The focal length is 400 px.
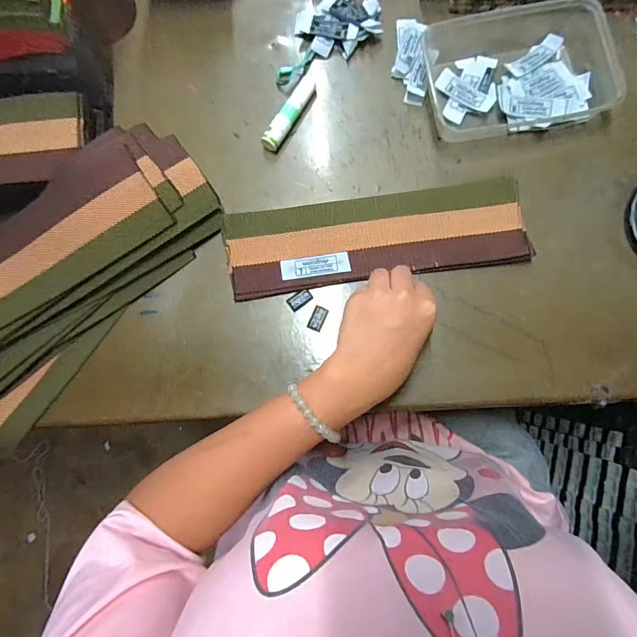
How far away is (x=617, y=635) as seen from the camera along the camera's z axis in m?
0.190

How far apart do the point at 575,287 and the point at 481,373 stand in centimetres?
12.0

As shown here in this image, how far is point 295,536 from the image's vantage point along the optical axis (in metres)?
0.231

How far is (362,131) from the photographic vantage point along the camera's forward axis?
408mm

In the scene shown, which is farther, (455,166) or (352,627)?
(455,166)

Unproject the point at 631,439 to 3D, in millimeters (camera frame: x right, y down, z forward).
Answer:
(475, 183, 602)

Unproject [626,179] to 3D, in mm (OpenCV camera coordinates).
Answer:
(298, -134, 383)

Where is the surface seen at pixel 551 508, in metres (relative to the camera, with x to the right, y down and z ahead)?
(0.251, 0.205, 0.427)

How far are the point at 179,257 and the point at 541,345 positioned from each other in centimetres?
35.5

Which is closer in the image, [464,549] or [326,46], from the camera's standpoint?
[464,549]

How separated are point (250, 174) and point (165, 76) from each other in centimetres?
15.1

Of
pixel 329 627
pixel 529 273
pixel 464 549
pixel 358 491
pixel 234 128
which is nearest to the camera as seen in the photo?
pixel 329 627

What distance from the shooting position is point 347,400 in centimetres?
29.1

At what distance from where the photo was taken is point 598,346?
14.27 inches

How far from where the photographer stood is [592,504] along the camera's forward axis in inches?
25.53

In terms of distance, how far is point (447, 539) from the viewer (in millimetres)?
241

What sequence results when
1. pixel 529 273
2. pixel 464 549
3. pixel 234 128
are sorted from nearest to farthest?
pixel 464 549
pixel 529 273
pixel 234 128

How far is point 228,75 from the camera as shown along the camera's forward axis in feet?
1.390

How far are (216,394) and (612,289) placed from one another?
38.1 centimetres

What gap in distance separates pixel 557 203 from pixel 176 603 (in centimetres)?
45.2

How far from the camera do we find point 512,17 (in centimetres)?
39.6

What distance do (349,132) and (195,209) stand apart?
0.176m

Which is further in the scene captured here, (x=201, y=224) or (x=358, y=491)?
(x=201, y=224)
